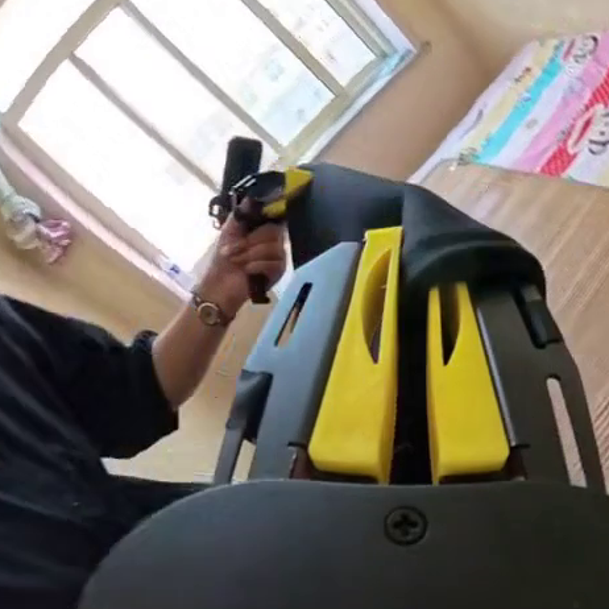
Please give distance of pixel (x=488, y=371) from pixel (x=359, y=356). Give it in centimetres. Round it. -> Roughly 3 cm.
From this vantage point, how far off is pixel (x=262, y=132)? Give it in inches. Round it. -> Roughly 67 in.
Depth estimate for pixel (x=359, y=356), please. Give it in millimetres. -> Roughly 81 mm.
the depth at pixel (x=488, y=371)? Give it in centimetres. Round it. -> Roughly 7 cm.
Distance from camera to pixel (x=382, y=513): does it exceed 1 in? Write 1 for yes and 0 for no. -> 1
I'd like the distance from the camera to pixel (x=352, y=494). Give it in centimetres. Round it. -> Roughly 5 cm.
